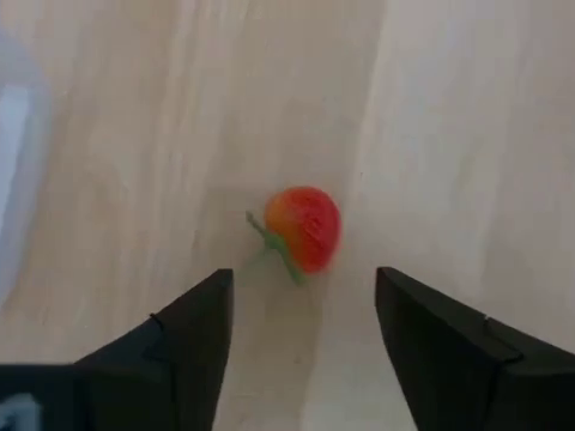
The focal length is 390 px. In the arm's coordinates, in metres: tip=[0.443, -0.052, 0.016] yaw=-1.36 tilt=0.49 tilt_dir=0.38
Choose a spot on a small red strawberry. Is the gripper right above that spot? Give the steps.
Small red strawberry: at (306, 228)
Where the gripper would land: (303, 279)
Gap right in the image: about 0.002 m
Gap up in the image: about 0.017 m
Image right, in the arm's axes = (cos(yaw), sin(yaw)) = (cos(-1.36), sin(-1.36)) = (0.209, -0.978)
Image up, in the arm's axes = (-sin(yaw), cos(yaw)) = (0.978, 0.209)
Move = gap right * image right + gap up * image up = 0.002 * (0.209, -0.978) + 0.017 * (0.978, 0.209) = (0.017, 0.002) m
New position = tip + move = (0.443, -0.052) + (0.017, 0.002) = (0.460, -0.050) m
Length of the move = sqrt(0.017^2 + 0.002^2) = 0.017 m
Lined up (within 0.02 m)? 0.017 < 0.02, so yes
